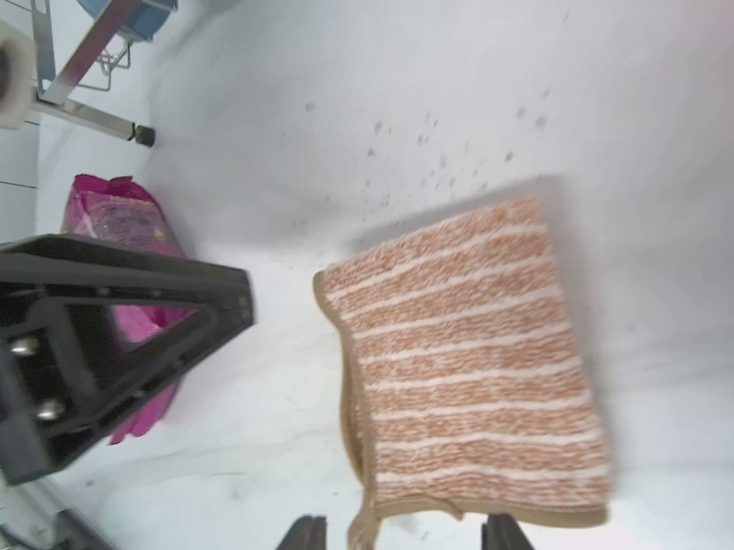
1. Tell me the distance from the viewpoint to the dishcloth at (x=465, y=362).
19.3 centimetres
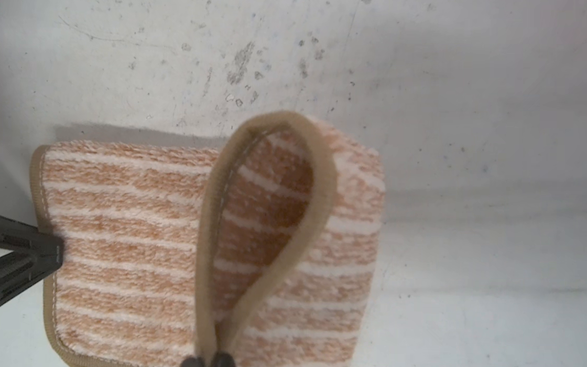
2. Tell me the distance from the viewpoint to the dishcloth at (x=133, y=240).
16.6 centimetres
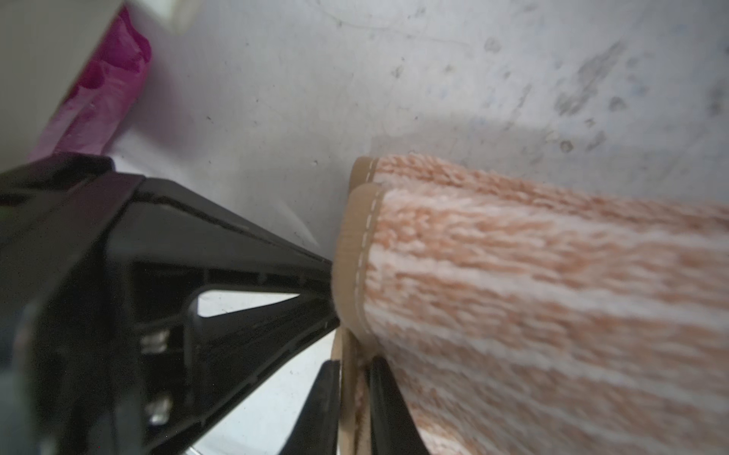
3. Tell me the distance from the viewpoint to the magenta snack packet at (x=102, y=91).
10.1 centimetres
